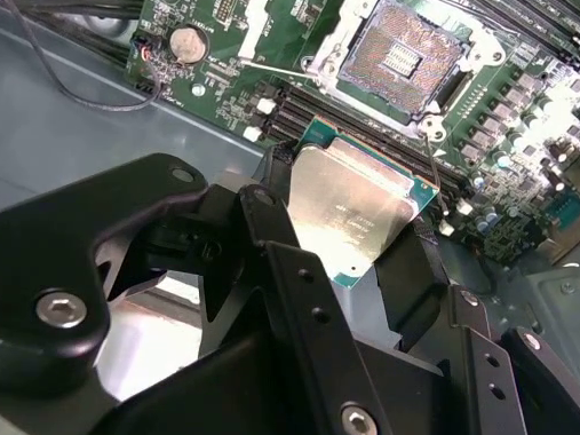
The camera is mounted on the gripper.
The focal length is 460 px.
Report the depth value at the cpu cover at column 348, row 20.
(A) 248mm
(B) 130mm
(A) 248mm
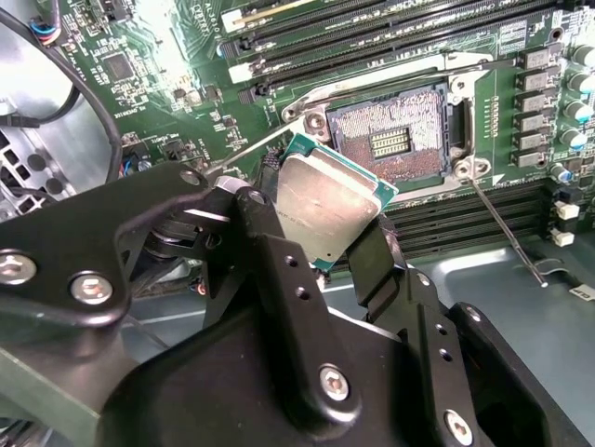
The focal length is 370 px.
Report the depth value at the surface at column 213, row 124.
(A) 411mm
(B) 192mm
(B) 192mm
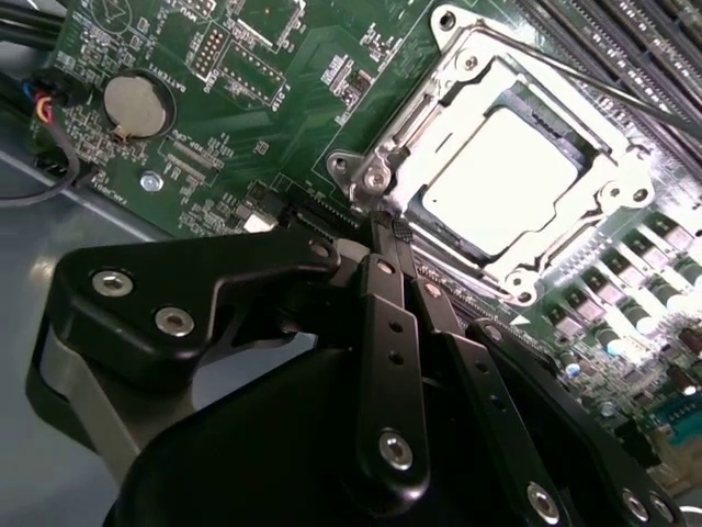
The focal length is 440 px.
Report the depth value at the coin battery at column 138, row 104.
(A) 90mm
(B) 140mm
(B) 140mm
